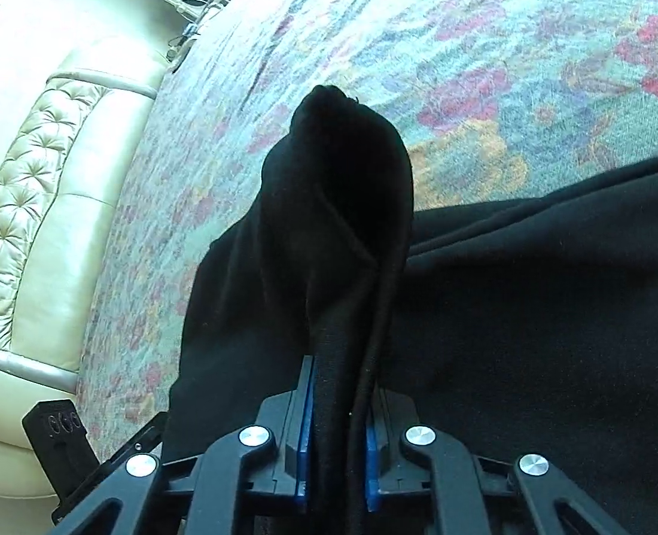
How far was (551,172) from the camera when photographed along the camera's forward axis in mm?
169

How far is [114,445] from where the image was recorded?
0.574m

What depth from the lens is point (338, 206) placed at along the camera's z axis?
12.7 cm

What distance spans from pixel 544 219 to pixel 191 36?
2.197 meters

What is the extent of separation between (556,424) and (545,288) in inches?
1.97

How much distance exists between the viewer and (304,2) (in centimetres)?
53.9

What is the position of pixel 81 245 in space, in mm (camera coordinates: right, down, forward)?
(-883, -82, 1094)

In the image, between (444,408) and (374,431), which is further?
(444,408)

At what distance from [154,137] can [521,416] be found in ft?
4.358

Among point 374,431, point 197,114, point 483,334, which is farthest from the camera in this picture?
point 197,114

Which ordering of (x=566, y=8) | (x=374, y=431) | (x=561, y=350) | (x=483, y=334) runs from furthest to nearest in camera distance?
(x=566, y=8)
(x=483, y=334)
(x=561, y=350)
(x=374, y=431)

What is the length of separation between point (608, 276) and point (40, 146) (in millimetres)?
1751

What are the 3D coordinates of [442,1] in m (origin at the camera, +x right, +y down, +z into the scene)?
(0.109, -0.261, 0.277)

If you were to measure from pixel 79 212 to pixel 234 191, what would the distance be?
1.062 metres

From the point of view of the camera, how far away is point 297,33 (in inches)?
19.78

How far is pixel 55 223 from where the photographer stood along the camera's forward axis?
1.072 metres

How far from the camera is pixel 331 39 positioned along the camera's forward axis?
41.2 centimetres

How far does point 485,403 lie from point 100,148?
1620 mm

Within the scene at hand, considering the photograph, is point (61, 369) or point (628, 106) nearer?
point (628, 106)

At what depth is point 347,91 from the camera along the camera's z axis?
0.336 m

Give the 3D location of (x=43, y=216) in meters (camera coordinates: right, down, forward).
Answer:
(-1.070, -0.194, 1.058)

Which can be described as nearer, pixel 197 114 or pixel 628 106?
pixel 628 106

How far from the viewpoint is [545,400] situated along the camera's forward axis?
0.109 meters
